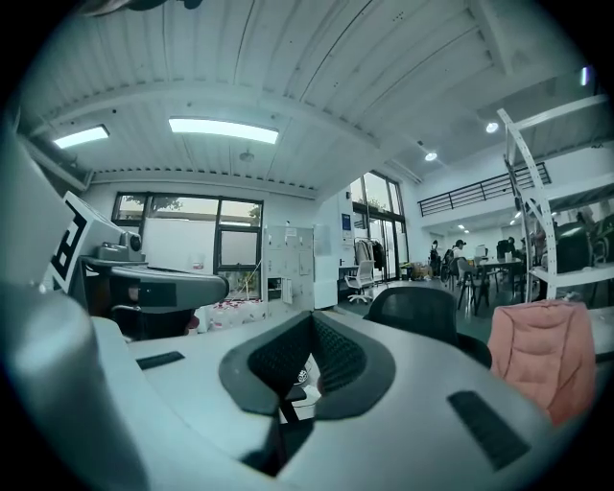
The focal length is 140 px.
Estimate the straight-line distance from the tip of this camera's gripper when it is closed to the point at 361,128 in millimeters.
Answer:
2330

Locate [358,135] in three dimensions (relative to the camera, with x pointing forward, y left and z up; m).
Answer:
(1.619, -0.627, 1.393)

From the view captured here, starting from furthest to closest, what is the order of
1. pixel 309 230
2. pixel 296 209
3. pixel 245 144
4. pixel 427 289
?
1. pixel 296 209
2. pixel 309 230
3. pixel 245 144
4. pixel 427 289

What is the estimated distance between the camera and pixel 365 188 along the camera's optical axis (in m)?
5.00

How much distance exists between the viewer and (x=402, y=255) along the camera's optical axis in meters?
5.51

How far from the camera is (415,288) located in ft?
1.44

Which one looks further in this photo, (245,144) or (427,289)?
(245,144)

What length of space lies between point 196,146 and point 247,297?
304.2 cm

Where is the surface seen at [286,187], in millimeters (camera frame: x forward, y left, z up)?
(3220, 564, 1244)

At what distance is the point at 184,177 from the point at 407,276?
7.48 meters

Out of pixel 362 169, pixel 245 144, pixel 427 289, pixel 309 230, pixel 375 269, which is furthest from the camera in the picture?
pixel 375 269

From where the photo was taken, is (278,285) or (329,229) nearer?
(278,285)

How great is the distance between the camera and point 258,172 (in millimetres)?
2675

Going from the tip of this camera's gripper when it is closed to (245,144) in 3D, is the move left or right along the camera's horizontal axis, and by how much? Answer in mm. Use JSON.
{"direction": "left", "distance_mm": 1003}

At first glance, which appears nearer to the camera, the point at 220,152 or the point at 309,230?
the point at 220,152

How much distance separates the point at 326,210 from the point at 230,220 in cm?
235.2

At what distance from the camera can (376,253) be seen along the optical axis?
158.05 inches

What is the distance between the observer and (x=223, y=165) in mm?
2318

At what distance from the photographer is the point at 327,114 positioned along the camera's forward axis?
142.1 cm

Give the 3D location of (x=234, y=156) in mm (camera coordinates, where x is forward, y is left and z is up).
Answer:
(2136, 1318, 1461)

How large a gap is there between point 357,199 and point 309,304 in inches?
146.67

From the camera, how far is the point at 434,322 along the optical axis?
323 millimetres

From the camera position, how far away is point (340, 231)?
3835mm

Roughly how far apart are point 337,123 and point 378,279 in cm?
464.6

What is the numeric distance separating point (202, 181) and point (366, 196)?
4988 millimetres

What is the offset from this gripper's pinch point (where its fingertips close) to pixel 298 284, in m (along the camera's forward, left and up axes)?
(2.556, 0.217, -0.764)

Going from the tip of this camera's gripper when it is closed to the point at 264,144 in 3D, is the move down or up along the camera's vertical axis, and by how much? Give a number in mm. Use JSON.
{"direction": "up", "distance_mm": 1544}
